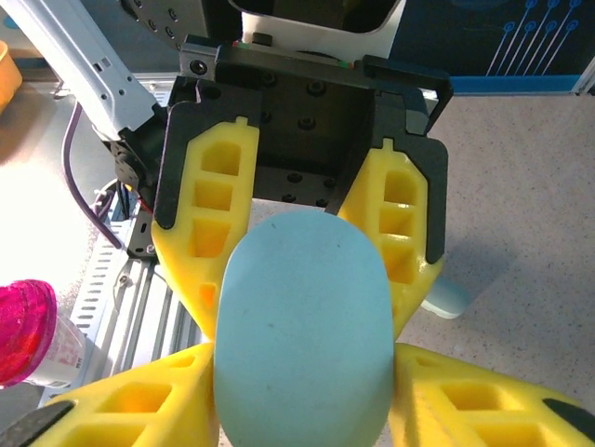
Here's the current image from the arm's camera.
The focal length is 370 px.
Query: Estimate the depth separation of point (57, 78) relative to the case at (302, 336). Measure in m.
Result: 0.628 m.
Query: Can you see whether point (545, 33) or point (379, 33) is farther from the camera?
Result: Point (545, 33).
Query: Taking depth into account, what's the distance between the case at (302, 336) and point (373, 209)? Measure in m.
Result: 0.049 m.
